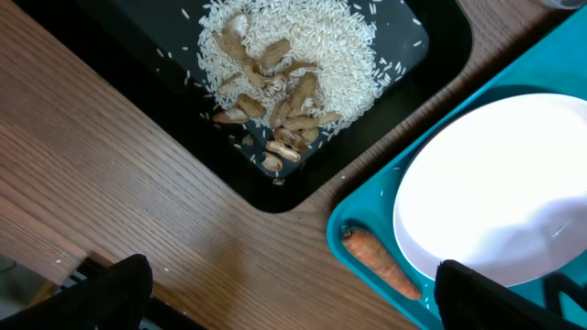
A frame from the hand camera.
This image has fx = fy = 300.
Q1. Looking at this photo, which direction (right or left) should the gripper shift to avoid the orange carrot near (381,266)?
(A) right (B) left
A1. B

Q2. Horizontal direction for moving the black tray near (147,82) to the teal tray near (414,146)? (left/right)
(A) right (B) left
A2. A

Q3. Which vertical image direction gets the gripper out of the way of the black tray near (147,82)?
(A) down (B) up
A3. A

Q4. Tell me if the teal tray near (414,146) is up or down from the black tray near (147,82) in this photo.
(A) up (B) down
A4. B

